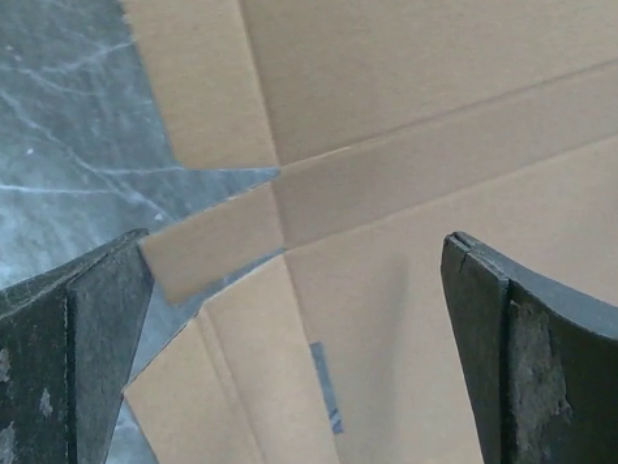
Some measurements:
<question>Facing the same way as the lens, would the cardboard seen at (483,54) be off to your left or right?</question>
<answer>Right.</answer>
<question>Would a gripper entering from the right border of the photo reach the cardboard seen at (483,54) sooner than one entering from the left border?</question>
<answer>Yes.</answer>
